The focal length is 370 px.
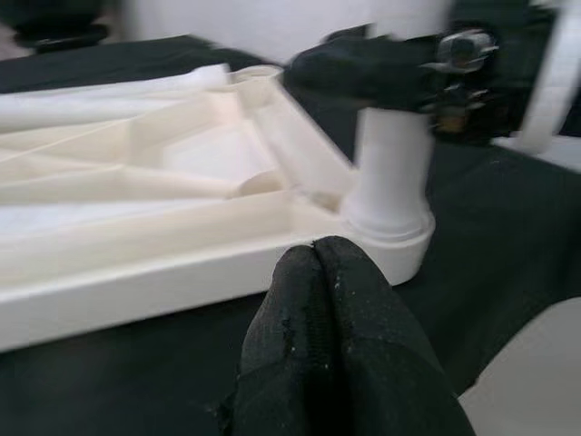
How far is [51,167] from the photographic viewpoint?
8.47 inches

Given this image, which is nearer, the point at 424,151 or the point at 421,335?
the point at 421,335

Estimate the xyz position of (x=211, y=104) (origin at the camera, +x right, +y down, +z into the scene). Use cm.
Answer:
(-7.1, -9.9, 31.8)

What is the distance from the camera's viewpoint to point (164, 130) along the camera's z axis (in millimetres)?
291

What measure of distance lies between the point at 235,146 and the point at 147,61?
0.66m

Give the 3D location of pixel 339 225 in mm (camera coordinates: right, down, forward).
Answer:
(22, 4, 180)

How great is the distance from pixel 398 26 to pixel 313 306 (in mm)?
101

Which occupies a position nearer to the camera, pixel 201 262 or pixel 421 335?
pixel 421 335

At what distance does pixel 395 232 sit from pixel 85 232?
147mm

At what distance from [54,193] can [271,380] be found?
0.18 metres

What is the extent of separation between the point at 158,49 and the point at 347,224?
85.5 centimetres

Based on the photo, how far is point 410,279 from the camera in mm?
227

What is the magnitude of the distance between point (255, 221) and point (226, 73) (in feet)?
0.72

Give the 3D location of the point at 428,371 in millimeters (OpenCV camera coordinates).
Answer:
(21, 24, 57)

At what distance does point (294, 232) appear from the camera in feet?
0.64

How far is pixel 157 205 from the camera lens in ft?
0.58

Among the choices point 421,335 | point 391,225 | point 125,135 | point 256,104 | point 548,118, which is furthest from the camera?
point 256,104

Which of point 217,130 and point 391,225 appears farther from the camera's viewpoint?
point 217,130

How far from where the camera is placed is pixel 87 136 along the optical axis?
0.789 feet

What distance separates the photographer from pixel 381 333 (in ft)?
0.20

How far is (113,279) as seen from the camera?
152 mm

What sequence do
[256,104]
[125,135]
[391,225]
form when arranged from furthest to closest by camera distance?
[256,104], [125,135], [391,225]

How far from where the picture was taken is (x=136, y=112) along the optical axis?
0.29 metres
